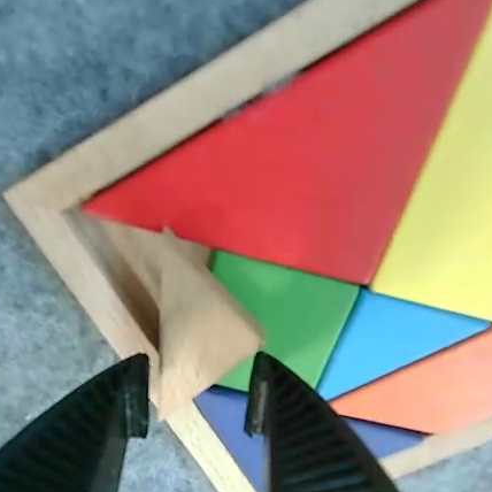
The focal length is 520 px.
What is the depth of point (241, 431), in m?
0.141
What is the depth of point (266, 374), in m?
0.114
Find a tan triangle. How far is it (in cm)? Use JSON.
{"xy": [208, 331], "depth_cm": 12.4}
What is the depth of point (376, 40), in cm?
10.1
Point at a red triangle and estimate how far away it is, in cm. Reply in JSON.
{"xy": [297, 182], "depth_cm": 11.1}
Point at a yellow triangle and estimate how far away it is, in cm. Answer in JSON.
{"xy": [463, 253], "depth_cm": 11.8}
